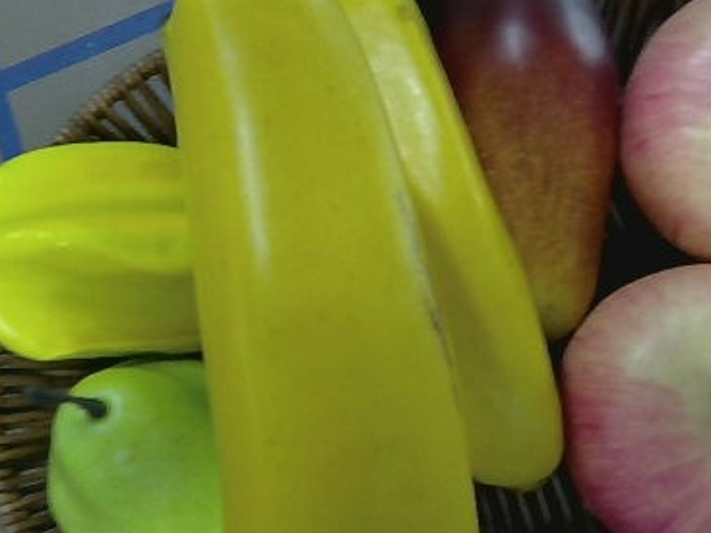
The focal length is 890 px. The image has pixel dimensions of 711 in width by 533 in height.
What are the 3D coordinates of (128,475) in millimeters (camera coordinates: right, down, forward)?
(-59, 54, 231)

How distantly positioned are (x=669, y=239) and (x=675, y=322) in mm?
35

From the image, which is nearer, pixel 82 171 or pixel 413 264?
pixel 413 264

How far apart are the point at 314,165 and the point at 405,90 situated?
10.0 centimetres

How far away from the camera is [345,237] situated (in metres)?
0.134

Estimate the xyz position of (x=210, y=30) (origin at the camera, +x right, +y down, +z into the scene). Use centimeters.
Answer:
(-2.4, -3.9, 14.3)

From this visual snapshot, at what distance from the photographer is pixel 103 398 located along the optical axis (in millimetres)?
231

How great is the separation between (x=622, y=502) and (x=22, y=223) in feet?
0.576

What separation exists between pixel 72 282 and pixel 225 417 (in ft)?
0.416

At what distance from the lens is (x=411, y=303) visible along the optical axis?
0.136 metres

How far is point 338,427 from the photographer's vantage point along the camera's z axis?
0.130 meters

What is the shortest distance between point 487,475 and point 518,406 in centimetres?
2.4

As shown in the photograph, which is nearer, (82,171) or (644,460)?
(644,460)

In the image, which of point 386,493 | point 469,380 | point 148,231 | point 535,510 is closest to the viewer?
point 386,493

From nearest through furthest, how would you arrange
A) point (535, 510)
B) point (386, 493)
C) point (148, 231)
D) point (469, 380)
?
point (386, 493)
point (469, 380)
point (148, 231)
point (535, 510)

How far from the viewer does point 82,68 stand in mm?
349

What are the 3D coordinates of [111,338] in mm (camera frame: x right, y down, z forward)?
(-71, 21, 257)

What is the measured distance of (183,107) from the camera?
0.481 feet

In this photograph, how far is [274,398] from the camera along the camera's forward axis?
13.1 centimetres

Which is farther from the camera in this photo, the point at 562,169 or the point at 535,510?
the point at 535,510

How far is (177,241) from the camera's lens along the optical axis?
0.826 ft

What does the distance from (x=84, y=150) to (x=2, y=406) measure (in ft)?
0.299

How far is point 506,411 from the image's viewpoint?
0.231 meters
